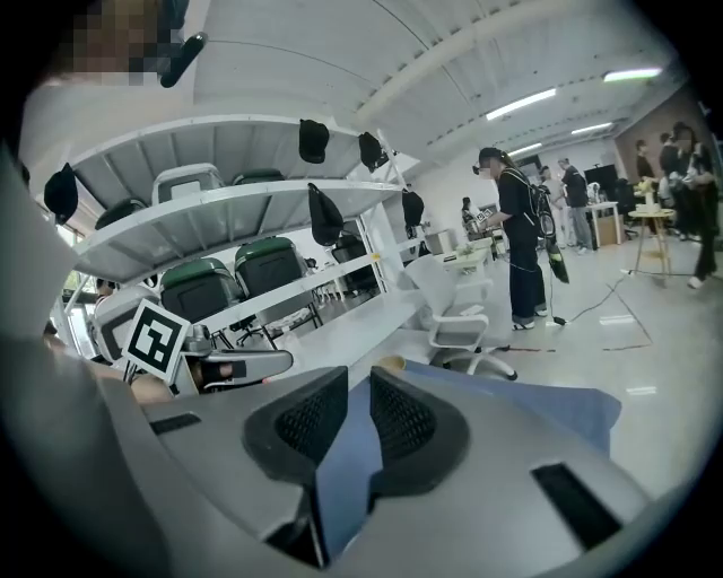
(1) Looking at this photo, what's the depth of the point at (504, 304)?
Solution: Around 99.3cm.
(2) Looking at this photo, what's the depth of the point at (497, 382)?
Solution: Around 31.5cm.
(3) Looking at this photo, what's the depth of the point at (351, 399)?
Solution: Around 45.6cm.
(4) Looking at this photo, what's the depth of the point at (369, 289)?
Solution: Around 220.3cm.
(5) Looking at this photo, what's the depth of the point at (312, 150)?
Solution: Around 68.8cm.
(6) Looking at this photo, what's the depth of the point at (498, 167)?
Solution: Around 99.3cm.
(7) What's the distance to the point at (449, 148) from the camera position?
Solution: It's 298.5cm away.
